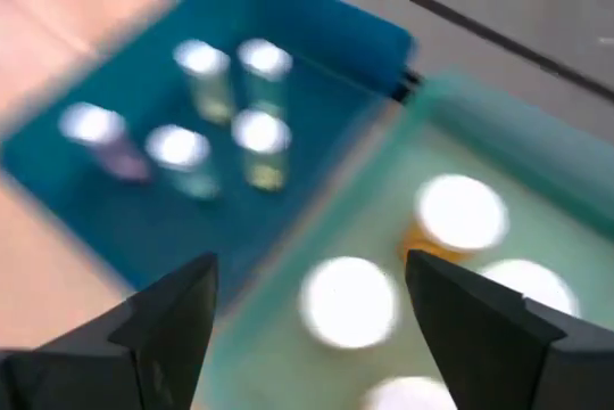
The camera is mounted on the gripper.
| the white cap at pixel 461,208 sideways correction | Right 8.3 cm |
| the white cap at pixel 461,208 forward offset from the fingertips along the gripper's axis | 8.9 cm |
